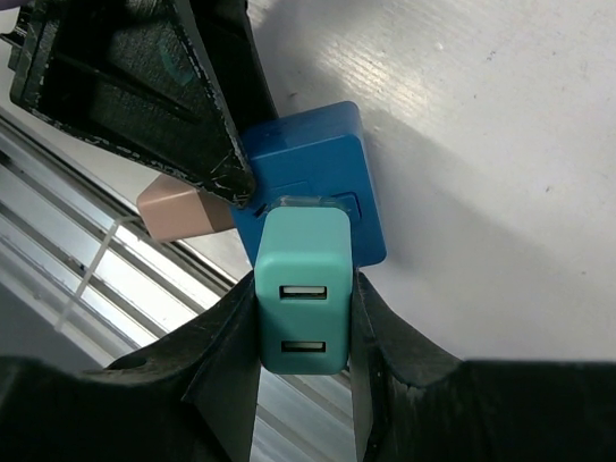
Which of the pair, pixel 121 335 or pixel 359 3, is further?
pixel 121 335

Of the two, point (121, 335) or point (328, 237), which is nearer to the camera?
point (328, 237)

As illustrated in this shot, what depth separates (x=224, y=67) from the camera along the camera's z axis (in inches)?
8.59

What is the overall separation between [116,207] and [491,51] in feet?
0.796

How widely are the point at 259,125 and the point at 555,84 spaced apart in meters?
0.149

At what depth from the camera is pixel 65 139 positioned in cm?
30.2

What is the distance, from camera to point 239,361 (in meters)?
0.078

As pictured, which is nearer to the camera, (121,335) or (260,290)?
(260,290)

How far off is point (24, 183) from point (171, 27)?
0.220 m

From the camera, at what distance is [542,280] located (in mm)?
223

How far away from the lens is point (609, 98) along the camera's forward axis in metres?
0.211

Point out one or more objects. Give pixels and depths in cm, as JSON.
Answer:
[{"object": "teal USB charger plug", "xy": [303, 292], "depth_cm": 12.0}, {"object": "cube", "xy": [325, 171], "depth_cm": 17.3}]

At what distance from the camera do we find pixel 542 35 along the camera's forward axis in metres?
0.218

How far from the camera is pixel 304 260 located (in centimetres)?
11.4

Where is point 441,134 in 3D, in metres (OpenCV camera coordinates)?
(0.071, -0.051, 0.233)

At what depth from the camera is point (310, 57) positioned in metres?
0.251

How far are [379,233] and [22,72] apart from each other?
0.457 ft

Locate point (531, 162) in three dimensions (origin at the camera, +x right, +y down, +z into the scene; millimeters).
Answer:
(114, -35, 222)
